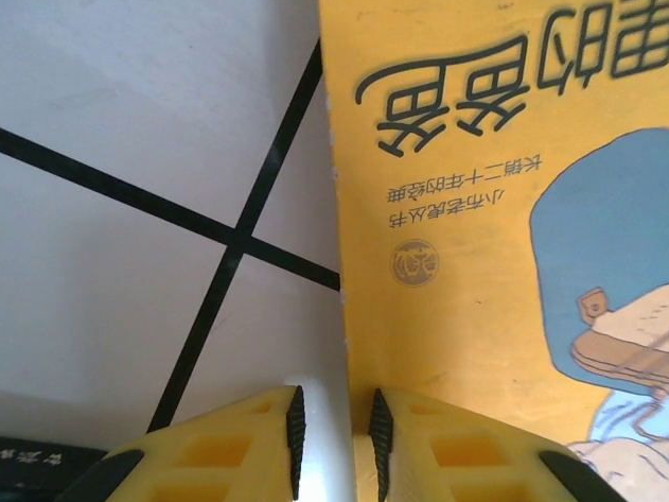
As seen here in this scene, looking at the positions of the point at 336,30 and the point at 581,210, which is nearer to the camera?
the point at 336,30

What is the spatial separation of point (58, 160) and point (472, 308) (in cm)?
9.0

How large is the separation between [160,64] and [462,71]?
59mm

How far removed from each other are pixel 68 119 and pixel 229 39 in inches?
1.36

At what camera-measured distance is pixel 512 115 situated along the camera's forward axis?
0.287 feet

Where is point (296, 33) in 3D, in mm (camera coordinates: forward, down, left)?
(91, -47, 8)

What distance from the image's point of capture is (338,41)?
77mm

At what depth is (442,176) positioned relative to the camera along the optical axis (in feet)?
0.288

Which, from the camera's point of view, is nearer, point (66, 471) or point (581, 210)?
point (66, 471)

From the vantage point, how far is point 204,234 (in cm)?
8.8

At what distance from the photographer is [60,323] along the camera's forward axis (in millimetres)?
79

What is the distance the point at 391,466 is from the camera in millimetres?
79

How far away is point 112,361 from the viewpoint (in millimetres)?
83

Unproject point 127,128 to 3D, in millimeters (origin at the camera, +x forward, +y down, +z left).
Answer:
(80, -23, 40)

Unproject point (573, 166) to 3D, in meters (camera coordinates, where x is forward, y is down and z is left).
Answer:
(0.093, -0.019, -0.053)

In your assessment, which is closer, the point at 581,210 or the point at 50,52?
the point at 50,52

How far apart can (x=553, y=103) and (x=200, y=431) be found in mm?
94

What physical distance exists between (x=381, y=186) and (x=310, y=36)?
0.123 feet

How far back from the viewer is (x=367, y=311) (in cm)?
9.1

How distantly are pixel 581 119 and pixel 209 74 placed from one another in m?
0.080

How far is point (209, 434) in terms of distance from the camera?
70 mm
